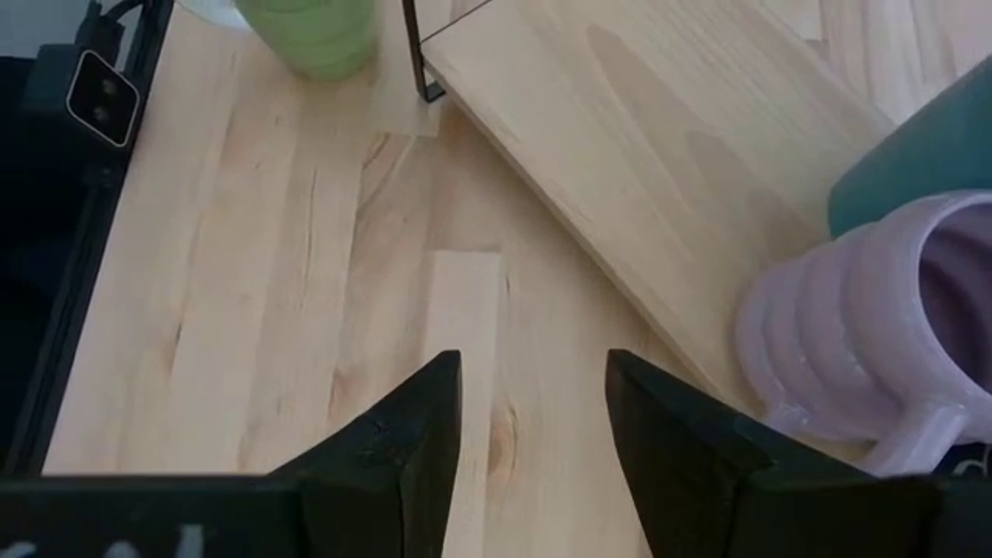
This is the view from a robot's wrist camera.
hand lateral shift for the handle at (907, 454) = 4.7 inches right
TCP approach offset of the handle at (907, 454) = 1.2 inches
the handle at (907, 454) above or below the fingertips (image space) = below
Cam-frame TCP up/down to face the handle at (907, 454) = down
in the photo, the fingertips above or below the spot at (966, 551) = above
